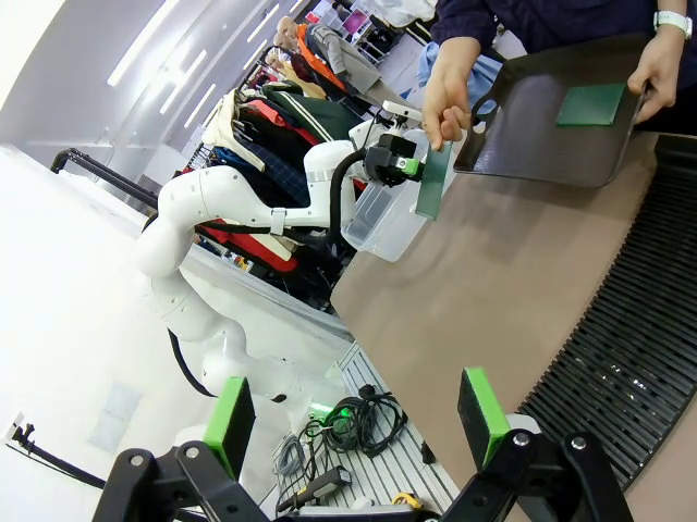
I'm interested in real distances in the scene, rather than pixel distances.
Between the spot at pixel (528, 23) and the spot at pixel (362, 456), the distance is 0.98 meters.
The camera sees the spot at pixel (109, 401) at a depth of 1.88 meters.
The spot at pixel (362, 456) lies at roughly 0.86 meters from the camera.
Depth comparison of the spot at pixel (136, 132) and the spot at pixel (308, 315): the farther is the spot at pixel (136, 132).
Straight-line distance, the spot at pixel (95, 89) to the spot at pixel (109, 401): 2.31 meters.
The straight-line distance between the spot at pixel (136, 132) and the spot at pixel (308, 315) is 3.54 meters.
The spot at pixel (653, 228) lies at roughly 0.38 meters from the camera.
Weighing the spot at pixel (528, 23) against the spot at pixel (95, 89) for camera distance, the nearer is the spot at pixel (528, 23).
